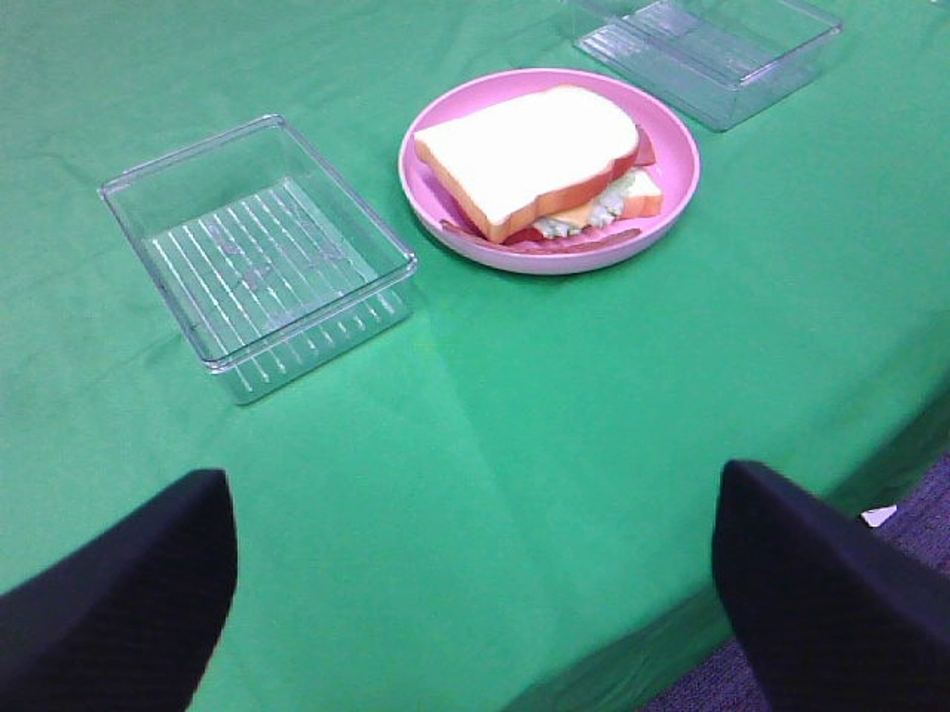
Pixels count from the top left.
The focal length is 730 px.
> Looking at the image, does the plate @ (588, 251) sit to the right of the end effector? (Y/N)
Y
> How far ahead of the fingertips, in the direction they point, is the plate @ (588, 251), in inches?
13.5 inches
